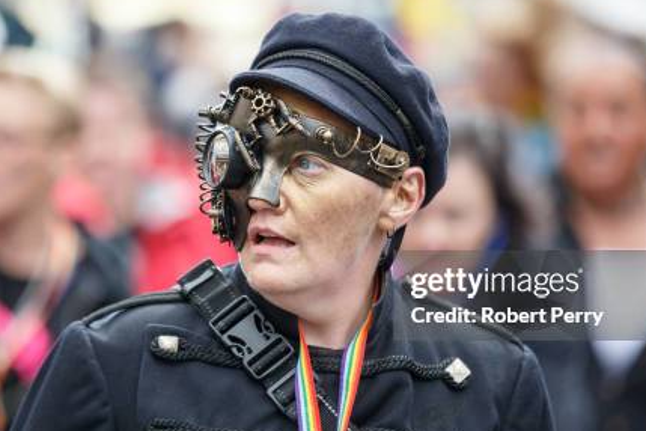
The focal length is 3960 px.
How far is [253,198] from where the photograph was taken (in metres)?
8.23

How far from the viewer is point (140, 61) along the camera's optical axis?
25.6m

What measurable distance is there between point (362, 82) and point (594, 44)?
24.6 ft

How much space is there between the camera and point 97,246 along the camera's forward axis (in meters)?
14.6

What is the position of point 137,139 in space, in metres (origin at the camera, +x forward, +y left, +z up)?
(20.76, 0.97, 0.40)

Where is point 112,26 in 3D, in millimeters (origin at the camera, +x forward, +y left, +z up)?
(26801, 1428, 1280)

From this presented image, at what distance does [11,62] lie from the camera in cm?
1480

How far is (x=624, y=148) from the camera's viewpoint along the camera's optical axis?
50.0ft

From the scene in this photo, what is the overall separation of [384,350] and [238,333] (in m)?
0.44

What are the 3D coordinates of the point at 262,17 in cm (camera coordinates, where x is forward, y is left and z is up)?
(2709, 41, 136)

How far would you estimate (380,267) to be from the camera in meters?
8.88

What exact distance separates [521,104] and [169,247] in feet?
21.2

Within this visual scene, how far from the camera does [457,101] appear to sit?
21906 millimetres

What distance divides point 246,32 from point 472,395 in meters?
18.6

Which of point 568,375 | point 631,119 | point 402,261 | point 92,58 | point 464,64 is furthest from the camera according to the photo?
point 464,64

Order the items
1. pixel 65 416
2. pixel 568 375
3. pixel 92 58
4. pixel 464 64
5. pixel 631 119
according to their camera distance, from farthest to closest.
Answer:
pixel 464 64, pixel 92 58, pixel 631 119, pixel 568 375, pixel 65 416

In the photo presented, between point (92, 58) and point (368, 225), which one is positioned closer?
point (368, 225)

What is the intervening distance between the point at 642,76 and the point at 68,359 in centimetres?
747

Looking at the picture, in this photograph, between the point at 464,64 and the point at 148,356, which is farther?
the point at 464,64

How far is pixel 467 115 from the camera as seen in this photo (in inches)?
604

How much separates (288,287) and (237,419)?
0.31 m

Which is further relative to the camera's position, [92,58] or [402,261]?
[92,58]

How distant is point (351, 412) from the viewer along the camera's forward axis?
847cm
